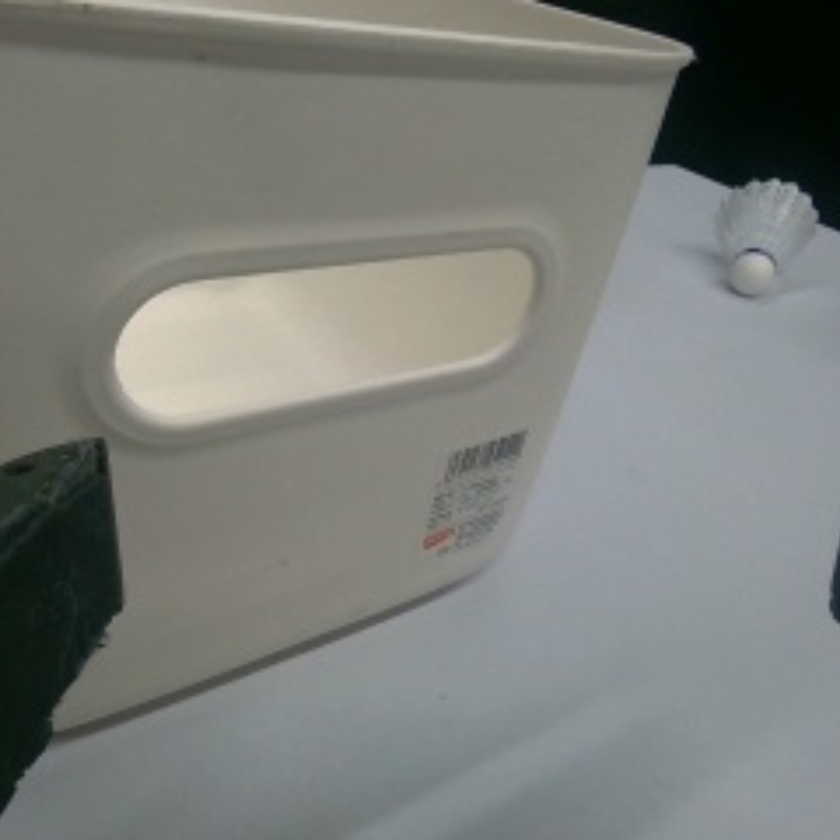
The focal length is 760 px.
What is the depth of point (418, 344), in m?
0.261
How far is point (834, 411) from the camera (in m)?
0.356
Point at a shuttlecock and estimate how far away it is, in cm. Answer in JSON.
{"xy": [768, 215], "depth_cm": 48.1}
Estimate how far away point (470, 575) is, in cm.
22.8
